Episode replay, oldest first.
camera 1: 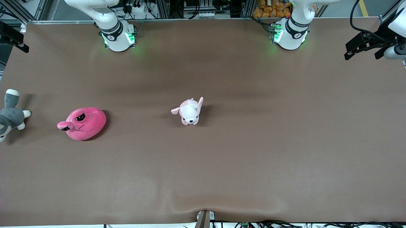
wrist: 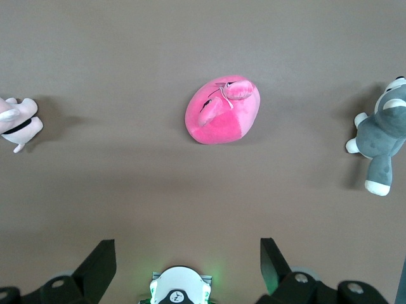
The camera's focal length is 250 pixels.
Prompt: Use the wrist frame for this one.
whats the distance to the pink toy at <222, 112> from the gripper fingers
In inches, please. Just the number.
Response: 14.9

